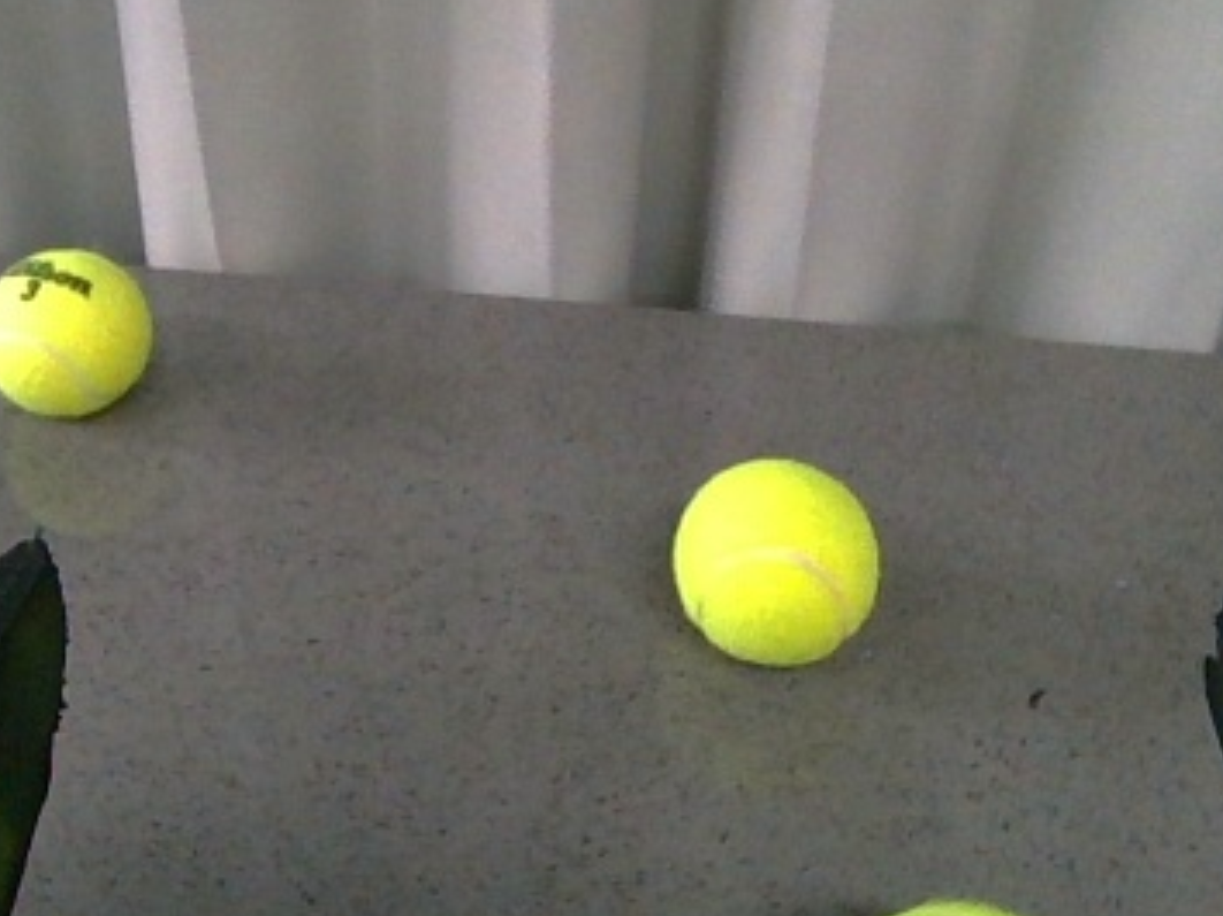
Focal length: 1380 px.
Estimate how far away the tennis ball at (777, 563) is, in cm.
45.3
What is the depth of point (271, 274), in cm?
70.3
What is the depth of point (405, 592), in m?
0.496
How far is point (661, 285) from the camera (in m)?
0.697
